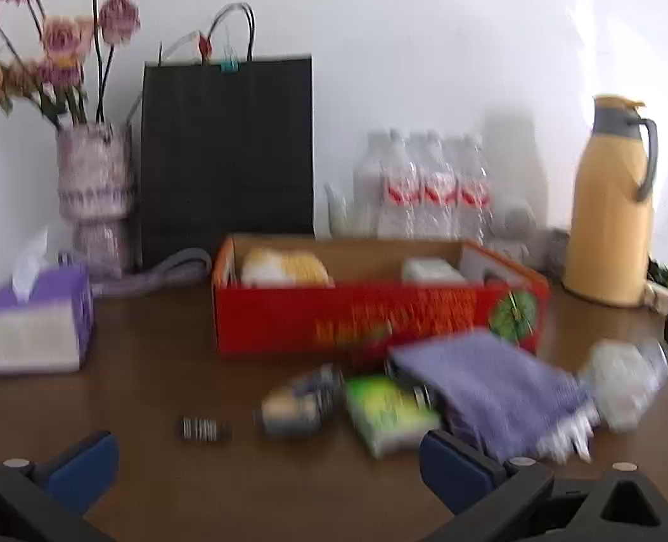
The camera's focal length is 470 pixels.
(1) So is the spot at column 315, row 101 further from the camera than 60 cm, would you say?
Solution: yep
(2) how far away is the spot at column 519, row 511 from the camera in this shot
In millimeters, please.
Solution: Roughly 75 mm from the viewpoint.
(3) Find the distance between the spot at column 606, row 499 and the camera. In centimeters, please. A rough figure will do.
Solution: Somewhere near 7 cm.
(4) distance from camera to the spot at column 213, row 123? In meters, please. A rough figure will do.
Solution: About 0.64 m from the camera.
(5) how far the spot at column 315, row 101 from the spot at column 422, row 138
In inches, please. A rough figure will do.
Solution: It comes to 7 in.
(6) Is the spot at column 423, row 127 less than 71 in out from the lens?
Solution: yep
